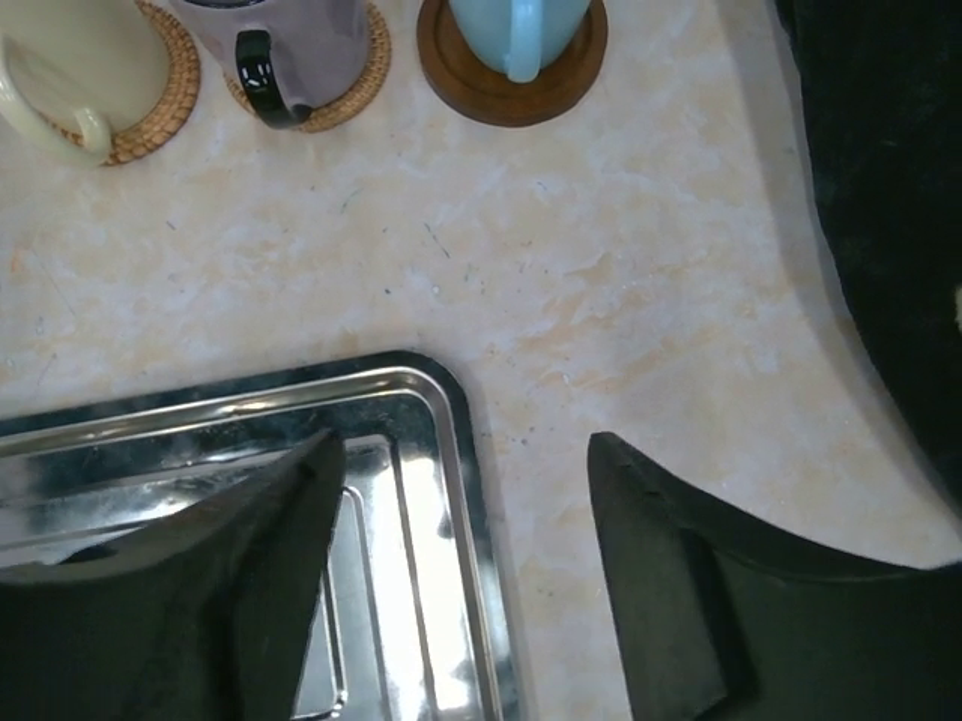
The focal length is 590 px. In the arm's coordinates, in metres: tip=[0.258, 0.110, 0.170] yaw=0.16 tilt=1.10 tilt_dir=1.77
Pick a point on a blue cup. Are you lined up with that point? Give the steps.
Blue cup: at (516, 36)
Going straight down, the gripper lands at: (493, 473)
Error right in the image ≈ 0.015 m
Error up in the image ≈ 0.167 m
Image right, in the arm's axes = (cos(yaw), sin(yaw)) = (cos(0.16), sin(0.16)) = (0.987, 0.159)
Image up, in the arm's axes = (-sin(yaw), cos(yaw)) = (-0.159, 0.987)
Move = error right × image right + error up × image up = 0.015 × (0.987, 0.159) + 0.167 × (-0.159, 0.987) = (-0.012, 0.167) m
Target = tip + move = (0.258, 0.110) + (-0.012, 0.167) = (0.246, 0.277) m
Length of the move = √((-0.012)² + 0.167²) = 0.167 m
Lined up (within 0.02 m)? 0.167 ≥ 0.02, so no
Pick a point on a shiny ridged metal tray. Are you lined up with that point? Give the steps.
Shiny ridged metal tray: at (409, 637)
Going straight down, the gripper lands at: (493, 473)
Error right in the image ≈ -0.041 m
Error up in the image ≈ -0.079 m
Image right, in the arm's axes = (cos(yaw), sin(yaw)) = (cos(0.16), sin(0.16)) = (0.987, 0.159)
Image up, in the arm's axes = (-sin(yaw), cos(yaw)) = (-0.159, 0.987)
Move = error right × image right + error up × image up = -0.041 × (0.987, 0.159) + (-0.079) × (-0.159, 0.987) = (-0.028, -0.084) m
Target = tip + move = (0.258, 0.110) + (-0.028, -0.084) = (0.230, 0.026) m
Length of the move = √((-0.028)² + (-0.084)²) = 0.089 m
Lined up (within 0.02 m)? 0.089 ≥ 0.02, so no
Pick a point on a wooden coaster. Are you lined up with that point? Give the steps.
Wooden coaster: at (483, 93)
Going straight down, the gripper lands at: (493, 473)
Error right in the image ≈ -0.003 m
Error up in the image ≈ 0.205 m
Image right, in the arm's axes = (cos(yaw), sin(yaw)) = (cos(0.16), sin(0.16)) = (0.987, 0.159)
Image up, in the arm's axes = (-sin(yaw), cos(yaw)) = (-0.159, 0.987)
Move = error right × image right + error up × image up = -0.003 × (0.987, 0.159) + 0.205 × (-0.159, 0.987) = (-0.036, 0.202) m
Target = tip + move = (0.258, 0.110) + (-0.036, 0.202) = (0.222, 0.312) m
Length of the move = √((-0.036)² + 0.202²) = 0.205 m
Lined up (within 0.02 m)? 0.205 ≥ 0.02, so no
